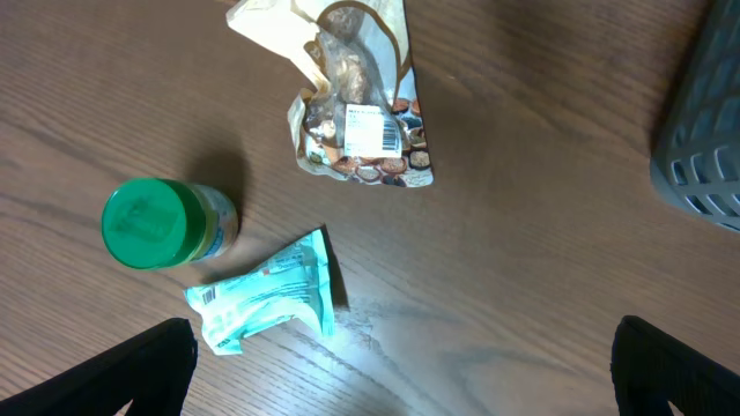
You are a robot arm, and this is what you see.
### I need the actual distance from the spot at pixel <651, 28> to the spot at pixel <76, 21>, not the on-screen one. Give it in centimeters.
About 52.9 centimeters, straight-line.

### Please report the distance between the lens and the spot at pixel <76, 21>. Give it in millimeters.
About 365 millimeters.

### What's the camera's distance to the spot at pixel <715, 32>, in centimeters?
Roughly 28.6 centimeters from the viewpoint.

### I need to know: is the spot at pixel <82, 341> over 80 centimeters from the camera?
no

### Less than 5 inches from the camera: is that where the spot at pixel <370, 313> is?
no

